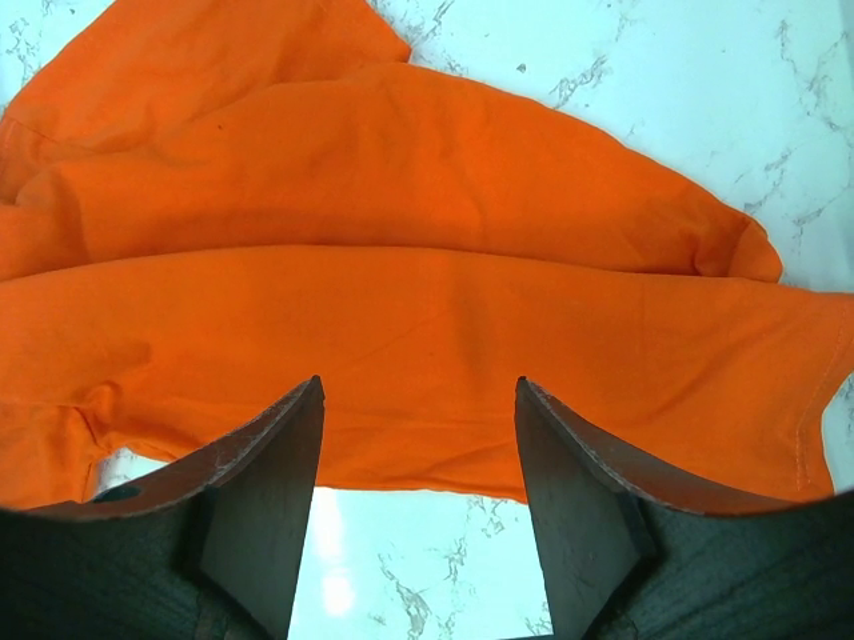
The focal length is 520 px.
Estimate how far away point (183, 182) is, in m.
0.281
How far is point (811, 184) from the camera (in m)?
0.274
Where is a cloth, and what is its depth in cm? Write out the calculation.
Pixel: (254, 203)
Opposite edges: (427, 71), (427, 487)
Span in the image = 487 - 71 = 416 px
True span ~ 22.1 cm
Distance from the camera = focal length * true span / span in the image = 520 * 22.1 / 416 = 27.6 cm
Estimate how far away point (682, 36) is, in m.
0.282
